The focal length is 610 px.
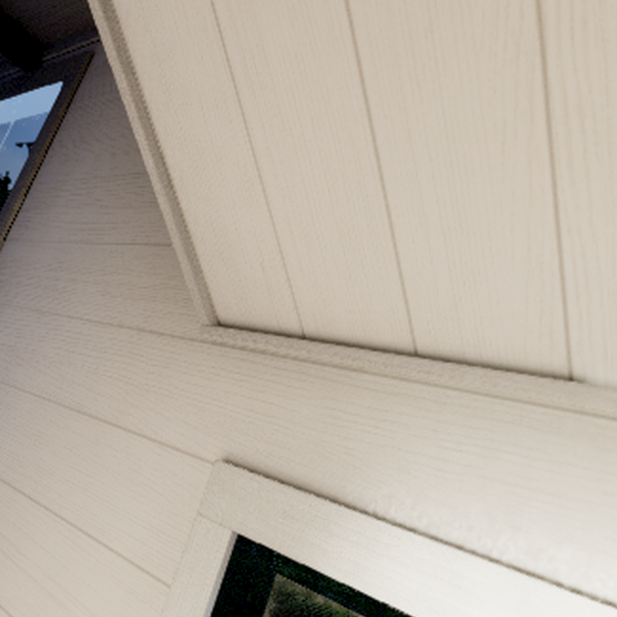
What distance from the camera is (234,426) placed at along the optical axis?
1.13 metres

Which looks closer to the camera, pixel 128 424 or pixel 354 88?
pixel 354 88

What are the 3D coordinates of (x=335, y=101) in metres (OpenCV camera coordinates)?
(0.04, -0.28, 0.82)

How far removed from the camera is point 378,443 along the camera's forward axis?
3.04 ft

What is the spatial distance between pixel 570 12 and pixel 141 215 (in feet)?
4.18

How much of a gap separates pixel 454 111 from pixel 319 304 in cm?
41

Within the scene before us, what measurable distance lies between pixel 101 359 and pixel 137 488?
0.39 meters

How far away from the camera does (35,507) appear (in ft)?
4.70

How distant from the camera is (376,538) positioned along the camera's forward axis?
85cm

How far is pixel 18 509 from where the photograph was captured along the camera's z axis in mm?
1473

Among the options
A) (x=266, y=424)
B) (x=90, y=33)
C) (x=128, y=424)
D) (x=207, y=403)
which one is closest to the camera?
(x=266, y=424)

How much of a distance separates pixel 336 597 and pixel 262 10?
888 inches

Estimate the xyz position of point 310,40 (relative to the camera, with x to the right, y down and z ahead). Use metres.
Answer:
(0.00, -0.35, 0.80)

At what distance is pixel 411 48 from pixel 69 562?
118cm

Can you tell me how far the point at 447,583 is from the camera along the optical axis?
761 millimetres

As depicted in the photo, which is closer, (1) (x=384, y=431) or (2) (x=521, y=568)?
(2) (x=521, y=568)

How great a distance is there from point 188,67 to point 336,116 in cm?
30

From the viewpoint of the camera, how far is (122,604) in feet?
3.73

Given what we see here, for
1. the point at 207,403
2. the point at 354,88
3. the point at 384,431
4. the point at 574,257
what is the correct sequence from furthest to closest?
the point at 207,403
the point at 384,431
the point at 354,88
the point at 574,257

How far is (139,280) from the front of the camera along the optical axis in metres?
1.53

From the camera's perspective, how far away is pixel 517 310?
30.3 inches

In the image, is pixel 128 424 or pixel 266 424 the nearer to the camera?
pixel 266 424

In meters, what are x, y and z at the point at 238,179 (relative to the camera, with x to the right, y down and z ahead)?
(-0.11, -0.21, 1.01)
